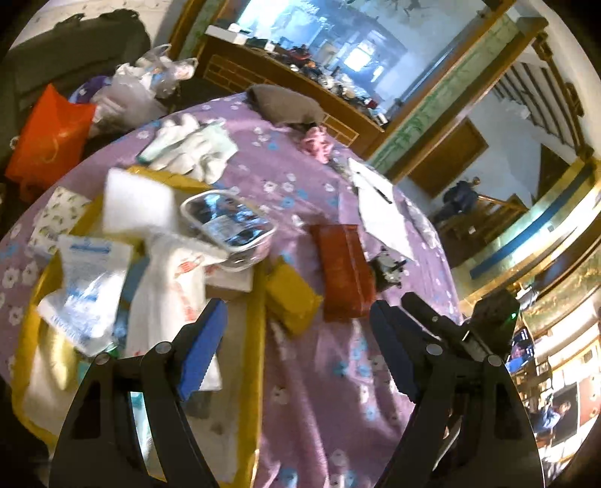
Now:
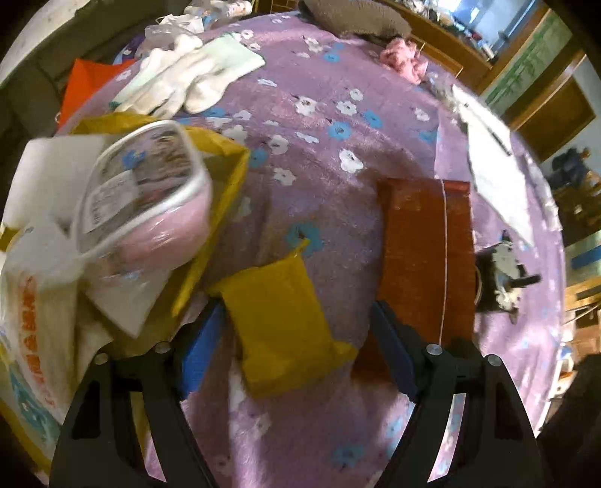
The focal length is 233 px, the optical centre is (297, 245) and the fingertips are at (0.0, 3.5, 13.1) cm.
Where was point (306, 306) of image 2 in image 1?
[303, 286]
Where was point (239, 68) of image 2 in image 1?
[226, 153]
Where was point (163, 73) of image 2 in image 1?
[179, 145]
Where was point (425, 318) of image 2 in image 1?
[350, 292]
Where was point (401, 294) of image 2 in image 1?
[336, 282]
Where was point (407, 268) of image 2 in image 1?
[336, 269]
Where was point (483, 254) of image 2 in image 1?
[372, 259]
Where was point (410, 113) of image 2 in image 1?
[322, 188]
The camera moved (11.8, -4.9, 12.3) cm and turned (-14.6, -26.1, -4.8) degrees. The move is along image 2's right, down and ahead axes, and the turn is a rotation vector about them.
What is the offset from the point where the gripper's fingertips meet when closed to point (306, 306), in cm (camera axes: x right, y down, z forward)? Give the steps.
Match in image 1: (303, 286)
Lens distortion: small
With the camera's turn undone = (303, 286) rotated by (14.6, 26.1, 4.8) degrees = (417, 232)
Shift in x = 417 − 306 = 111 px
Pixels from centre = 417 − 297 = 120 px
Depth = (focal length × move right − pixels from centre × move ahead) / shift = (233 × 11.8 − 120 × 12.3) / 111 = (2749.4 − 1476) / 111 = 1273.4 / 111 = 11.5 cm
Right of the camera = (x − centre x) × depth / focal length = (306 − 297) × 11.5 / 233 = 0.4 cm
Down from the camera = (y − centre y) × depth / focal length = (306 − 245) × 11.5 / 233 = 3.0 cm
From the fingertips = (right, down, depth) − fingertips = (0.4, 3.0, 11.5) − (0.0, 3.5, 13.1) = (0.4, -0.5, -1.6) cm
If I closed now, would that point be between the fingertips? yes
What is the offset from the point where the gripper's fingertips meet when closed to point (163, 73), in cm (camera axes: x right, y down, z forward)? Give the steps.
Match in image 1: (179, 145)
Lens distortion: too large to triangulate
Depth ≈ 16.1 cm
Right of the camera ≈ -14.0 cm
Down from the camera ≈ -18.0 cm
From the fingertips = (right, down, depth) − fingertips = (-14.0, -18.0, 16.1) − (0.0, 3.5, 13.1) = (-14.0, -21.5, 3.0) cm
If I closed now, would that point be between the fingertips? no
